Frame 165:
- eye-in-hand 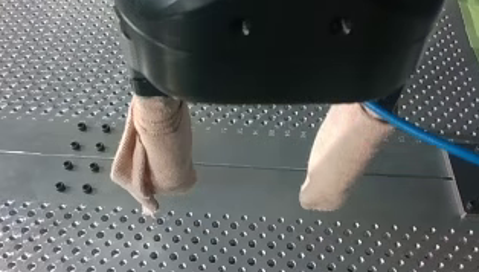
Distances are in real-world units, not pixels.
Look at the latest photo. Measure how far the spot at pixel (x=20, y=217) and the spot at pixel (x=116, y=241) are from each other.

11.1 centimeters or so.

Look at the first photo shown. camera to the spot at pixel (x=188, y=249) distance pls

47.5 centimeters or so.

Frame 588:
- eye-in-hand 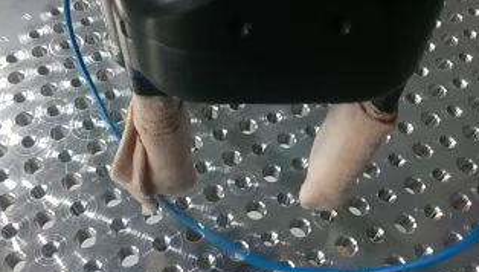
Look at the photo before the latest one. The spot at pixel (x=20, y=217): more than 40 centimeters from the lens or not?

Yes

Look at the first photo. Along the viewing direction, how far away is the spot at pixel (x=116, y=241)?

About 47.8 centimeters.

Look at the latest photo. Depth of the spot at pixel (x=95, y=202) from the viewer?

Approximately 20.0 centimeters.

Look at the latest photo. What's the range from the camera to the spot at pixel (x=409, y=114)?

It's 23.3 centimeters away.

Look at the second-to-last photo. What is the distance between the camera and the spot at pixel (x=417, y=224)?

The camera is 50.3 centimeters from the spot at pixel (x=417, y=224).

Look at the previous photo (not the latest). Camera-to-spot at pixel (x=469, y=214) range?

It's 51.0 centimeters away.

